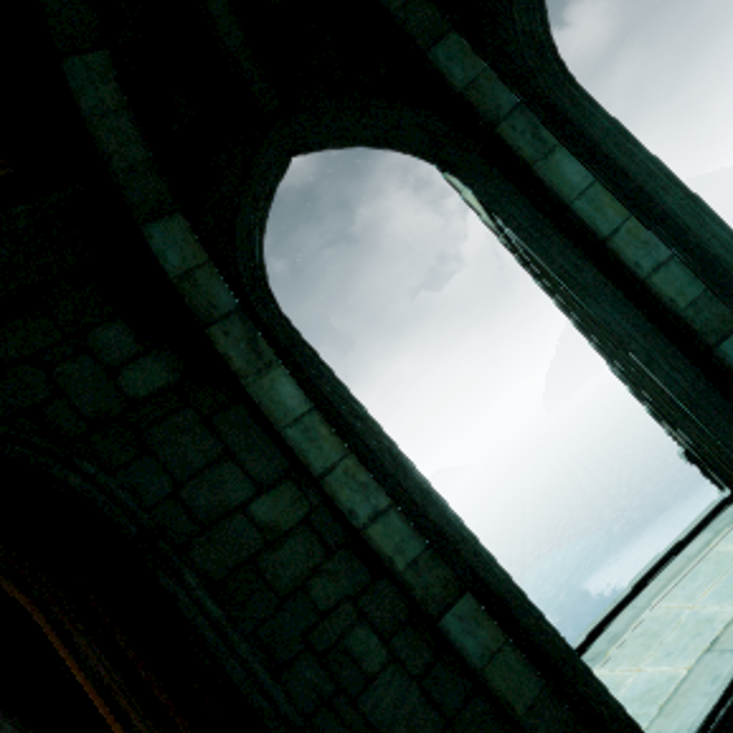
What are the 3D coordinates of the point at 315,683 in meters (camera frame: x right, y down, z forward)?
(-0.31, 1.92, 5.17)

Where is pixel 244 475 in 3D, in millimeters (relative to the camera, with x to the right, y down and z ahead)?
(-840, 731, 5674)

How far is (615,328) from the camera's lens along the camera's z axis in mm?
7140

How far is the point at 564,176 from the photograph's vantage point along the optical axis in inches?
272

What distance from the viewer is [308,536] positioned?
18.5 ft

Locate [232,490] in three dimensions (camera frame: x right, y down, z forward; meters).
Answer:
(-0.91, 0.82, 5.58)

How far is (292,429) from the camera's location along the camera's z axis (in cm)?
592

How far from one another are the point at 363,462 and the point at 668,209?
3.44 meters

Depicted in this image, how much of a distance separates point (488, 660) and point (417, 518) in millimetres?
1125

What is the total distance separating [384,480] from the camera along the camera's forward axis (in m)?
6.34

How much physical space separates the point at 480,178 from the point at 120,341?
3.57 meters

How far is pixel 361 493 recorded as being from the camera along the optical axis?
5.90 meters

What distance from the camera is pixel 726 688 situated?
6276 millimetres

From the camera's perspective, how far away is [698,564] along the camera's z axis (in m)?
9.27

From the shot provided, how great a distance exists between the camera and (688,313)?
6.73 metres
